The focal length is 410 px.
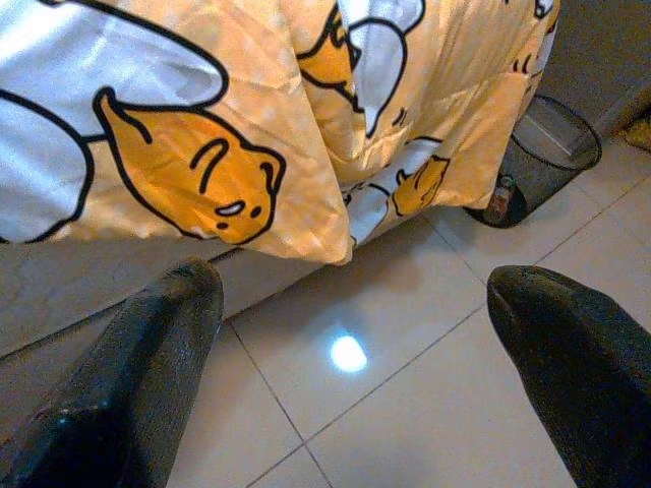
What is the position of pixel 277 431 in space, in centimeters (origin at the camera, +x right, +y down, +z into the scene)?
(-8.0, 33.5, 71.4)

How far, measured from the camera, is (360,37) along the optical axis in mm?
391

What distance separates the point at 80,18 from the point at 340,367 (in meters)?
0.682

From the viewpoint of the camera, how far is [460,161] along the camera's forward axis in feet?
2.252

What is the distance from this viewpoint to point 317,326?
2.693 ft

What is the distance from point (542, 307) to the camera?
0.263ft

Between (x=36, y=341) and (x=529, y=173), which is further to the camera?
(x=529, y=173)

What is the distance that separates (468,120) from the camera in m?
0.627

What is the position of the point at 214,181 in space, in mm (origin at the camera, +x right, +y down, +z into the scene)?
(-91, -48, 346)

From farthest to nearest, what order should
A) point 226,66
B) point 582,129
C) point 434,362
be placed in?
point 582,129
point 434,362
point 226,66

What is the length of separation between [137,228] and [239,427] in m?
0.487

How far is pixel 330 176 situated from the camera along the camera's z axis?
0.367 metres

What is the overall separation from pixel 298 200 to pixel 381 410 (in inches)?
21.82

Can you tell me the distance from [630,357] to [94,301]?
49.4cm

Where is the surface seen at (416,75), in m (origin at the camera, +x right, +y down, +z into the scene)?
(0.103, -0.179, 0.452)

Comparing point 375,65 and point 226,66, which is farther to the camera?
point 375,65

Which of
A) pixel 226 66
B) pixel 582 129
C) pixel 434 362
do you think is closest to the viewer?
pixel 226 66

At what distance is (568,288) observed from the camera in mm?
80

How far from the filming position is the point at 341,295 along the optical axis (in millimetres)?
861

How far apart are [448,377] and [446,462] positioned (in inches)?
5.99

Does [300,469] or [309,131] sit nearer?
[309,131]

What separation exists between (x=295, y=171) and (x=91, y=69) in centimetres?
15.9

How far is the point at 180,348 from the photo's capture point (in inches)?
3.00
